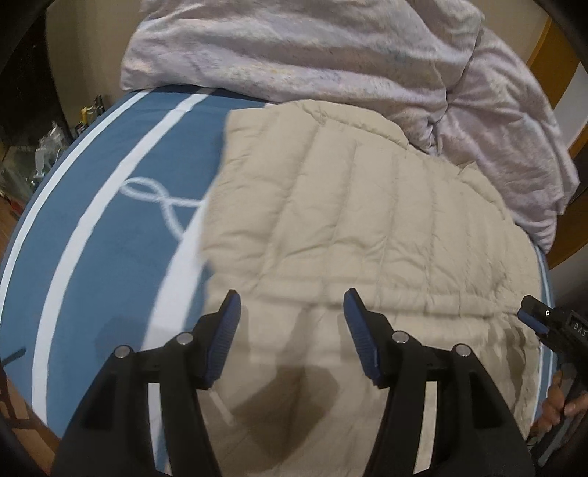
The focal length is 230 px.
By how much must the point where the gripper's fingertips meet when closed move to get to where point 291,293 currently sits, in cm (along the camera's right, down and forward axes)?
(0.0, 0.2, 2.0)

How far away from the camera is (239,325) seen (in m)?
0.134

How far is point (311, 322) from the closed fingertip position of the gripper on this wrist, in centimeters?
2.8

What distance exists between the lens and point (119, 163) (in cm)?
20.1

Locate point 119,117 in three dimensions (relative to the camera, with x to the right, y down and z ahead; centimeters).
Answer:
(-27.6, -19.6, 24.0)

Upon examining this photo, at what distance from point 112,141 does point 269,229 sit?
0.271 m

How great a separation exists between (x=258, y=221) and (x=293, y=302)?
6.1cm

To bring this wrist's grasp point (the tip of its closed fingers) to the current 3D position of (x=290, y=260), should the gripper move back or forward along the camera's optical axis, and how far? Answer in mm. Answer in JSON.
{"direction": "forward", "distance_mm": 32}

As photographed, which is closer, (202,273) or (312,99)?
(202,273)

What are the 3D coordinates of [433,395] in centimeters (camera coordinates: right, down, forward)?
(11.1, 12.3, 12.1)

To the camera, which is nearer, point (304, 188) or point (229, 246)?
point (229, 246)

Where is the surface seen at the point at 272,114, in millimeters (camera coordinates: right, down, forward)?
(-22, -135, 217)

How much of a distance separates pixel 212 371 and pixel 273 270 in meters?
0.093

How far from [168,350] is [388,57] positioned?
0.405 meters

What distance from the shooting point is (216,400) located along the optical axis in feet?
0.354

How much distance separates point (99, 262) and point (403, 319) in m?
0.265

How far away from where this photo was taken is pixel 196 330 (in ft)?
0.266

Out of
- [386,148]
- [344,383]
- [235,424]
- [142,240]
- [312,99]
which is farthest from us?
[312,99]

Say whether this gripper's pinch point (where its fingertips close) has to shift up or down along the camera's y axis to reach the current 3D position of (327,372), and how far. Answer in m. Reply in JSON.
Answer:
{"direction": "down", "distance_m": 0.052}

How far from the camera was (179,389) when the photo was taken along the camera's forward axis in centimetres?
5.1

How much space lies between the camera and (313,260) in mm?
167

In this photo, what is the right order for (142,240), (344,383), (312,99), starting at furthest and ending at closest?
(312,99)
(142,240)
(344,383)

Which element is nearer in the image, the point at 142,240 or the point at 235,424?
the point at 235,424

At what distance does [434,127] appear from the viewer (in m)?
0.325

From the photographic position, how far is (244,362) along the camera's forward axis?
0.124m

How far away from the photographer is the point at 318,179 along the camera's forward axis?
0.599ft

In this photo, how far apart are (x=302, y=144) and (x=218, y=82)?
21.8cm
